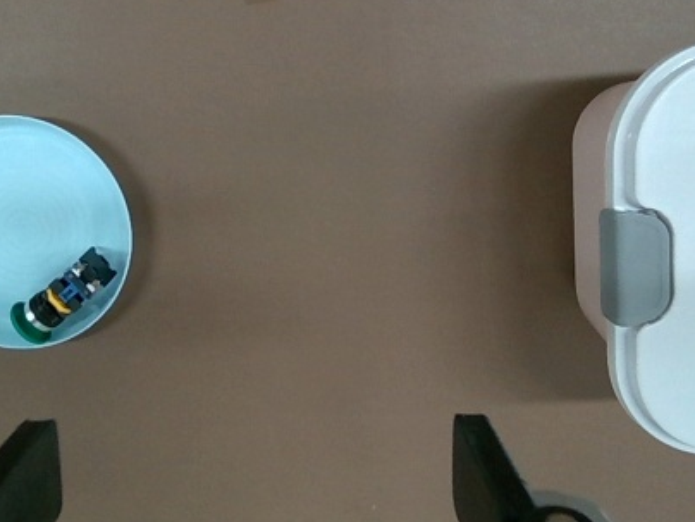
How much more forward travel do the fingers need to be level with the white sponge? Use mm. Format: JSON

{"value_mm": null}

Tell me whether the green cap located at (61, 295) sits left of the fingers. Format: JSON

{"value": true}

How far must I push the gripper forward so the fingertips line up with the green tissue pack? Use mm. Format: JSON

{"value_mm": null}

